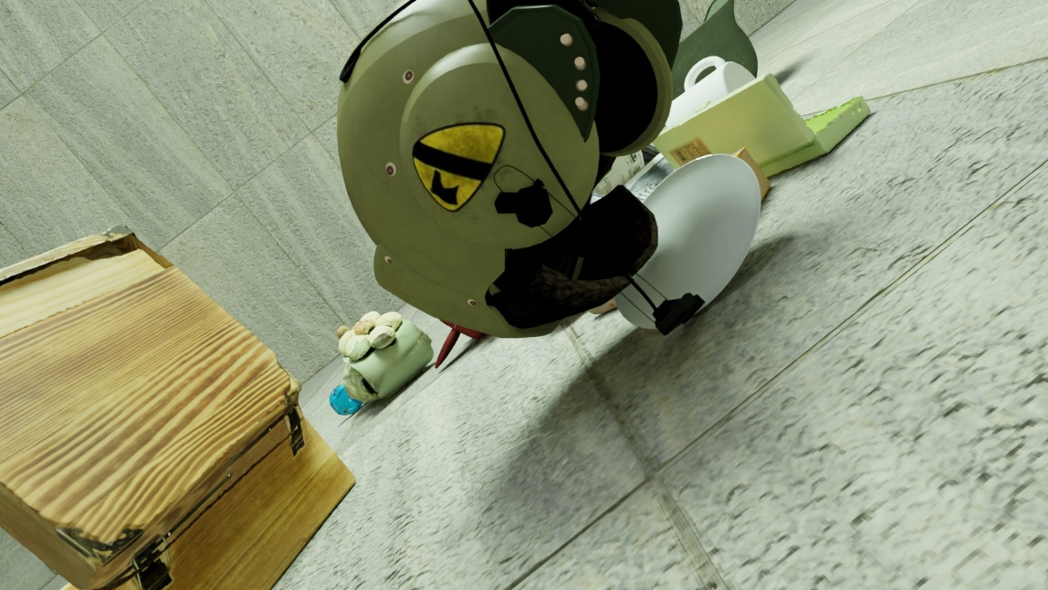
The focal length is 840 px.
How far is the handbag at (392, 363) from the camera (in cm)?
117.9
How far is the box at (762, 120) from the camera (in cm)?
75.3
